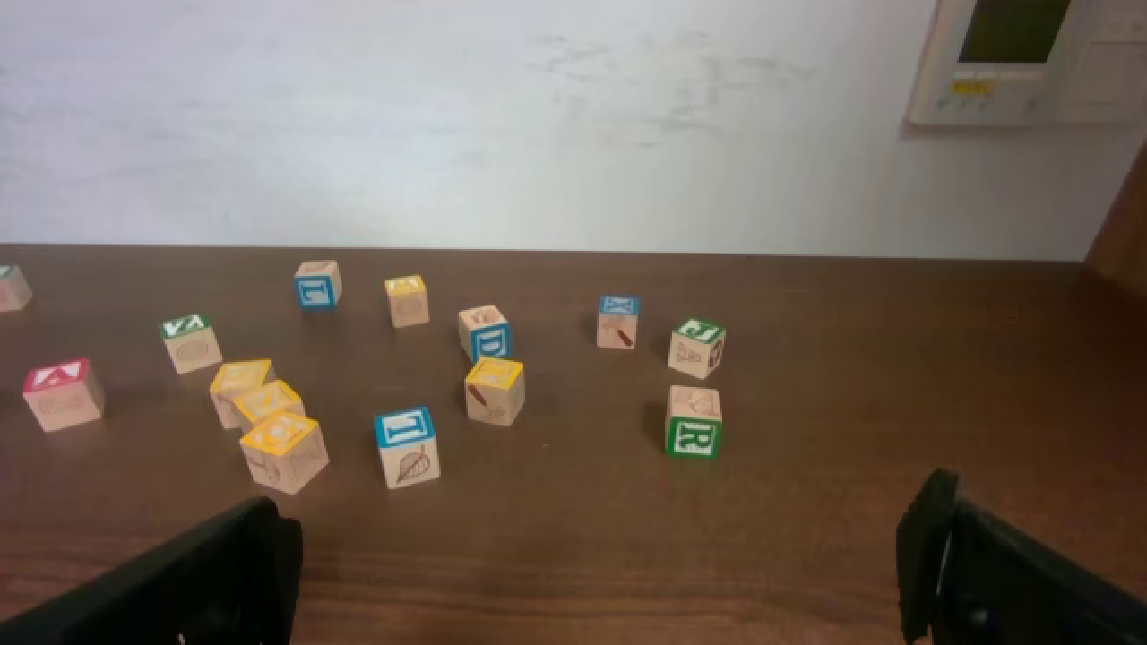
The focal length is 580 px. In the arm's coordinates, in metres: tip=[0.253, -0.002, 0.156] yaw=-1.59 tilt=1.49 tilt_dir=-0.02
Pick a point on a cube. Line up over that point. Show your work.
Cube: at (61, 386)
Spot straight below the gripper: below the picture
Offset right in the picture ≈ -0.315 m
Offset up in the picture ≈ 0.225 m
Picture right, in the arm's axes = (cos(yaw), sin(yaw)) = (cos(-1.59), sin(-1.59)) = (-0.019, -1.000)
Picture up, in the arm's axes = (-sin(yaw), cos(yaw)) = (1.000, -0.019)
Move = offset right × picture right + offset up × picture up = -0.315 × (-0.019, -1.000) + 0.225 × (1.000, -0.019) = (0.231, 0.311) m
New position = tip + move = (0.253, -0.002) + (0.231, 0.311) = (0.484, 0.309) m
Length of the move = √(0.231² + 0.311²) = 0.387 m
Lined up already (within 0.02 m)? 0.387 ≥ 0.02, so no
